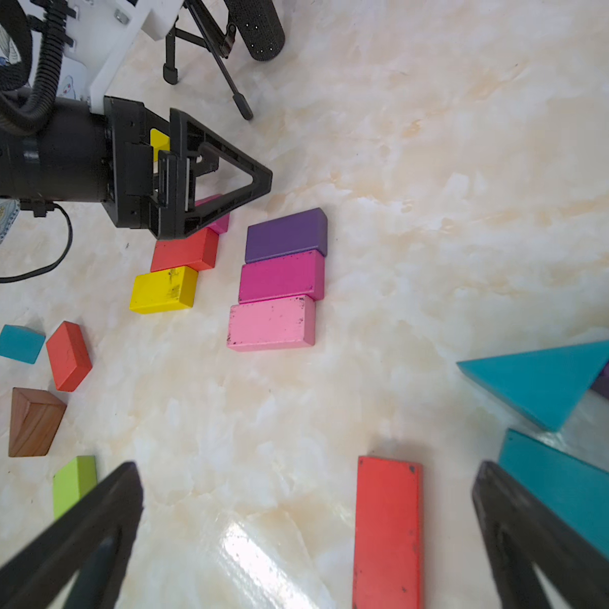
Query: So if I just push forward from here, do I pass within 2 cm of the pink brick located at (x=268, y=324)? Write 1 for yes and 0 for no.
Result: 0
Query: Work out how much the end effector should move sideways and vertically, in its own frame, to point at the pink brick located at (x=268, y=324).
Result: left by 2.6 cm, down by 2.9 cm
